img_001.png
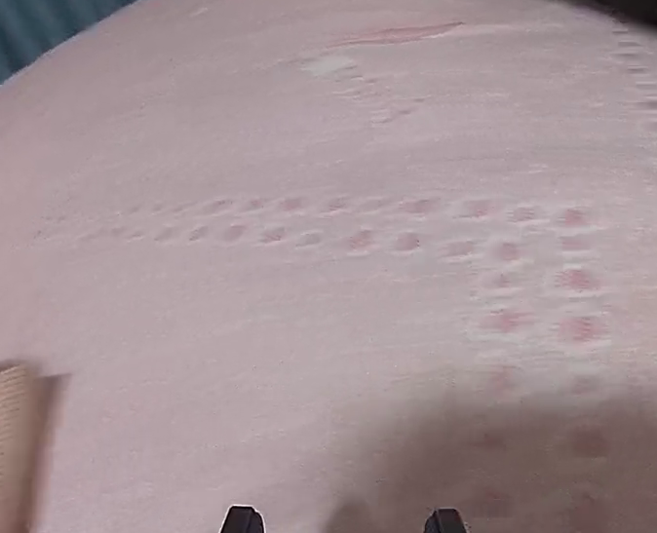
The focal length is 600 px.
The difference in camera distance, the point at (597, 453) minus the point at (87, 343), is -14.8 centimetres.
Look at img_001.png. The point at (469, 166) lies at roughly 33.0 centimetres from the camera.
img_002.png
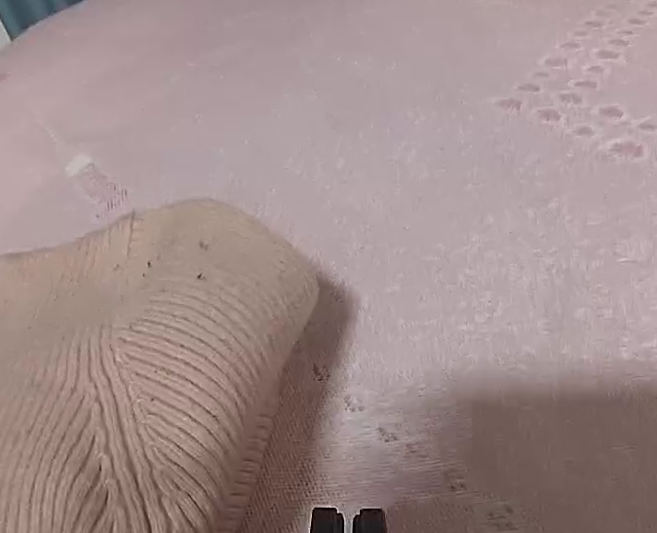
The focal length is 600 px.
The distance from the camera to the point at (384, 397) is 21.2 centimetres.
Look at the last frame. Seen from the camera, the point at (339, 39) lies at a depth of 51.6 centimetres.
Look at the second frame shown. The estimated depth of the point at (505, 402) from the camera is 19.9 centimetres.
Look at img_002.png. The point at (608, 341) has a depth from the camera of 20.9 centimetres.
